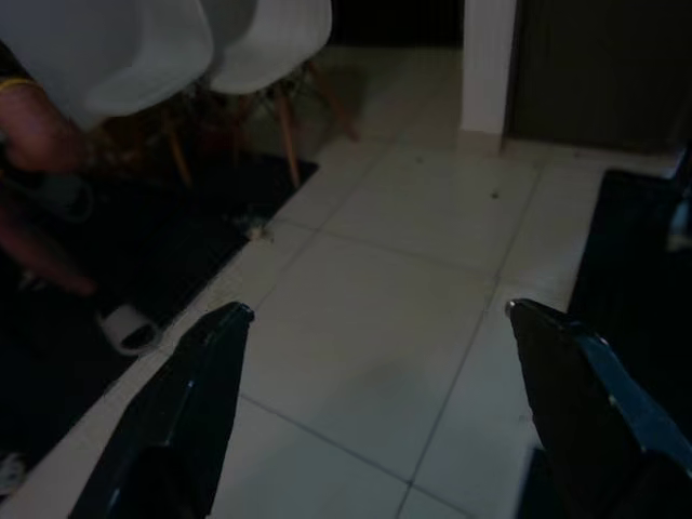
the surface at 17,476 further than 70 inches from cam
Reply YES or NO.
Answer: NO
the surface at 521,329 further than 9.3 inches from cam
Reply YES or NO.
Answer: NO
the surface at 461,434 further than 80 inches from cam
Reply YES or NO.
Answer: NO
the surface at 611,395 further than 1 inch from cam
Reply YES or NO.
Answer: YES
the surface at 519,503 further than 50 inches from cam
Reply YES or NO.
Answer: NO
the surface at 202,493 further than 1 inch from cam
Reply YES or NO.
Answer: YES
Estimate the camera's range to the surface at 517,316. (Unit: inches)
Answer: 4.2 inches
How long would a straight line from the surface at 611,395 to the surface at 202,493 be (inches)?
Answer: 2.8 inches
